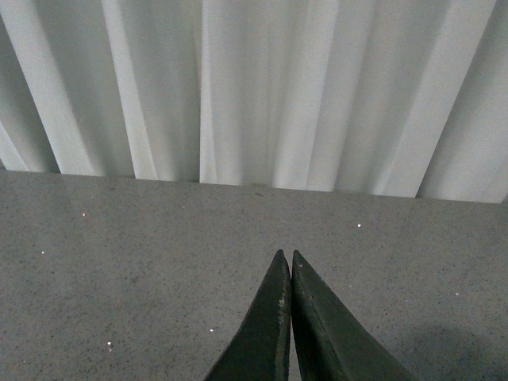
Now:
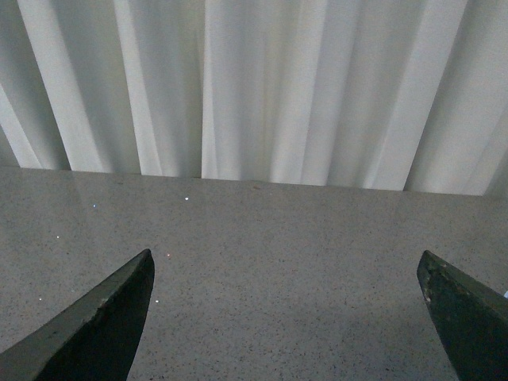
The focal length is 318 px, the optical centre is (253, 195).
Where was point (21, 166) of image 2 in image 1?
[7, 168]
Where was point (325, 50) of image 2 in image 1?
[336, 46]
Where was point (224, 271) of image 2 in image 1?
[223, 293]
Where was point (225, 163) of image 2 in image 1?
[225, 167]
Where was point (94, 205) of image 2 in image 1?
[83, 215]
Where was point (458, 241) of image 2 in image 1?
[477, 258]
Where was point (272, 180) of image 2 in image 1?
[276, 186]
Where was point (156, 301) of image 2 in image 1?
[148, 330]
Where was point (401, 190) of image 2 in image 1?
[413, 196]
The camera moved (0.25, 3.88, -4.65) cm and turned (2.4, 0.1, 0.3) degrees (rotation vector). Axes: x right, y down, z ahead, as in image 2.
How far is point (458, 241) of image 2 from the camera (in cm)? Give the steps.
In image 1: (477, 258)
Lens distortion: small
Without the rotation = (477, 258) rotated by (-2.4, -0.1, -0.3) degrees = (479, 271)
Disparity in y = 271 - 241 = 30 px
Pixels from centre = 271 - 195 = 76 px
Depth = (focal length * move down - pixels from centre * move ahead) / disparity = (318 * 3.88 - 76 * (-4.65)) / 30 = (1233.84 - (-353.4)) / 30 = 1587.24 / 30 = 52.9 cm
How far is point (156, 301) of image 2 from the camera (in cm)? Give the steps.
In image 1: (148, 330)
Lens distortion: small
Without the rotation = (148, 330) rotated by (-2.4, -0.1, -0.3) degrees = (146, 347)
Disparity in y = 347 - 301 = 46 px
Pixels from centre = 347 - 195 = 152 px
Depth = (focal length * move down - pixels from centre * move ahead) / disparity = (318 * 3.88 - 152 * (-4.65)) / 46 = (1233.84 - (-706.8)) / 46 = 1940.64 / 46 = 42.2 cm
